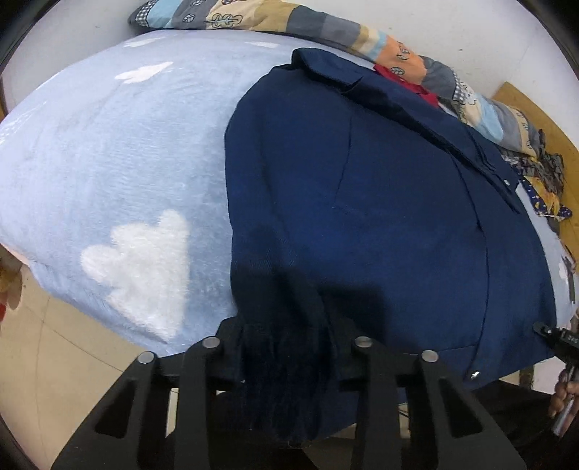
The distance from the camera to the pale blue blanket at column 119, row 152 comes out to 12.7 centimetres.
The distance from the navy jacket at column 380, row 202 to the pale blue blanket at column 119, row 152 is 20.5 centimetres.
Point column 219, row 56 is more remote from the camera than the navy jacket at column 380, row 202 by 11.6 centimetres.
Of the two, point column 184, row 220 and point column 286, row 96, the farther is point column 286, row 96.
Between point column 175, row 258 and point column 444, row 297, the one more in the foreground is point column 175, row 258.
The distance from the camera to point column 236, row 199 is 12.6 centimetres.
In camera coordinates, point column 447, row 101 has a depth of 54.7 centimetres.
